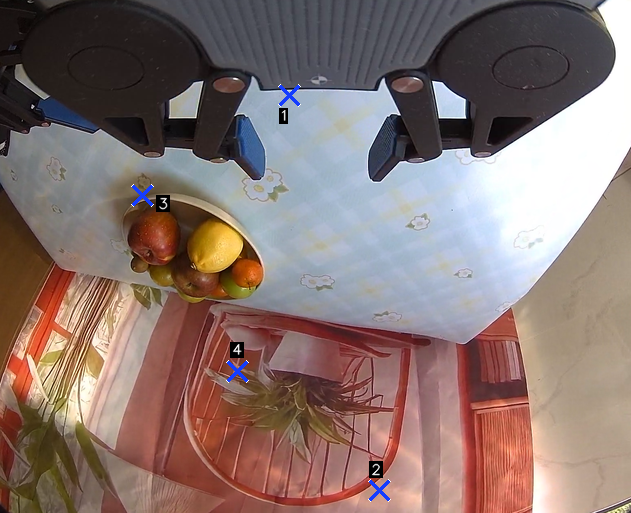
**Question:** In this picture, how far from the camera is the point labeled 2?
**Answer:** Roughly 40.3 centimetres from the viewpoint.

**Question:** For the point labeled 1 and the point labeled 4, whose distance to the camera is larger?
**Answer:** The point labeled 4 is the farther one.

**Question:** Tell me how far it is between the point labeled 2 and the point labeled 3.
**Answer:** That's roughly 58.0 centimetres.

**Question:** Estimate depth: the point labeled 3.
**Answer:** Roughly 31.5 centimetres.

